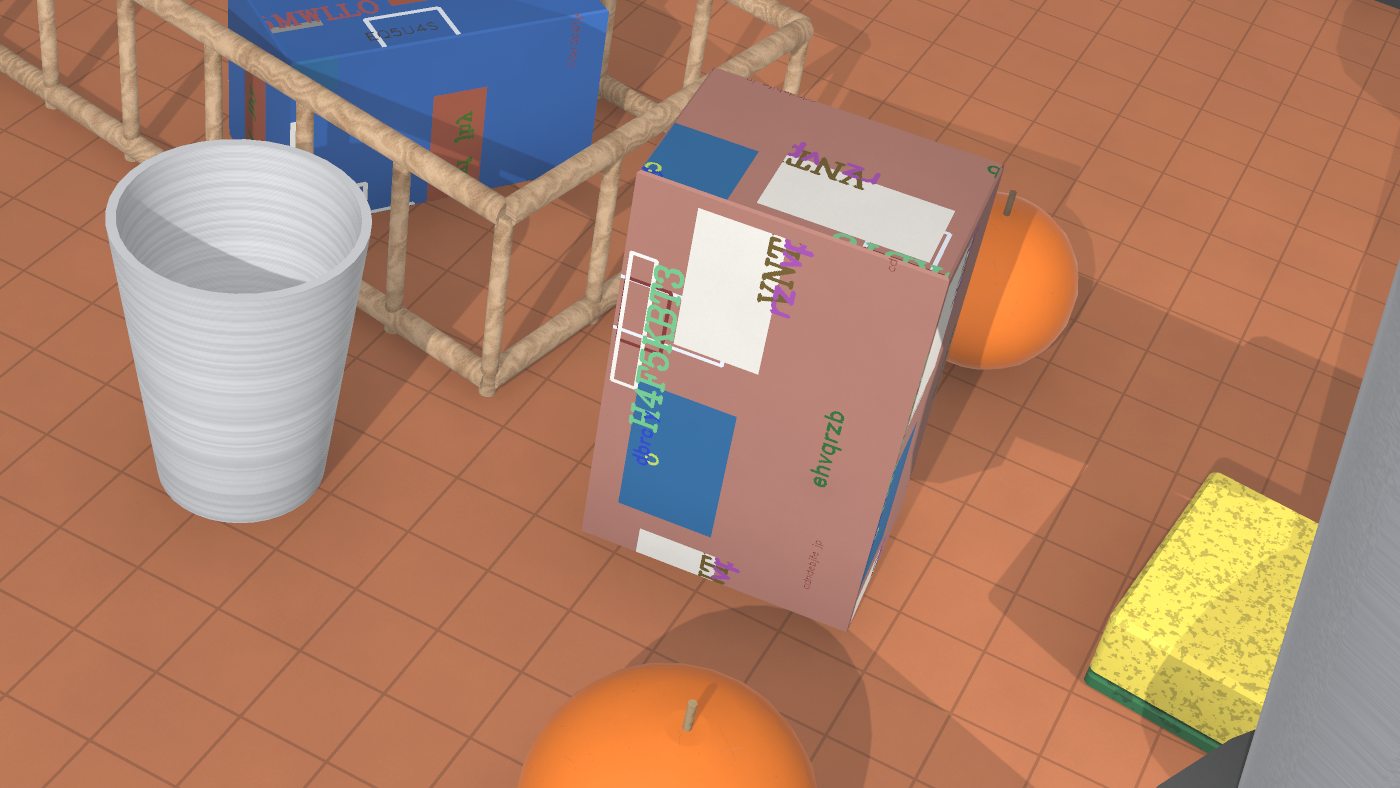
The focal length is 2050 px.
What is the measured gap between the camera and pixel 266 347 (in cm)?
60.7

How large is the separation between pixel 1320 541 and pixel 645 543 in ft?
1.291

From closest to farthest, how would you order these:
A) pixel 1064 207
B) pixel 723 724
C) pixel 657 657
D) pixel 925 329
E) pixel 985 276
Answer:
pixel 723 724 < pixel 925 329 < pixel 657 657 < pixel 985 276 < pixel 1064 207

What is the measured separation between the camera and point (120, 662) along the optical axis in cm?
61.9

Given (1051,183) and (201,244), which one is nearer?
(201,244)

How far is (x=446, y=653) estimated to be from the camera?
2.100 ft

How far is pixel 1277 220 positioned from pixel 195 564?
1.598 ft

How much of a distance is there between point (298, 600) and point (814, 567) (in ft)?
0.538

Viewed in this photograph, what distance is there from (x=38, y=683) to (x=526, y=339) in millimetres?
214

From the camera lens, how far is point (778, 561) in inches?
26.03

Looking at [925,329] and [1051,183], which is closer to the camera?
[925,329]

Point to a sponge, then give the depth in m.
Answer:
[1207,616], 0.653 m

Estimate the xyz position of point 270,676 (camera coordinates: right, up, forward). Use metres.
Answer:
(-0.131, -0.086, 0.623)

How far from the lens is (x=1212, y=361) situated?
0.804m

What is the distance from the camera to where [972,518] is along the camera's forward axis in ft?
2.359

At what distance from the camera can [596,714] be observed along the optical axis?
54.1 centimetres

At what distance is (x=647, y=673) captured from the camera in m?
0.554

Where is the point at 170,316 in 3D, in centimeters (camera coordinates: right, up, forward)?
(-15.5, 2.3, 59.8)
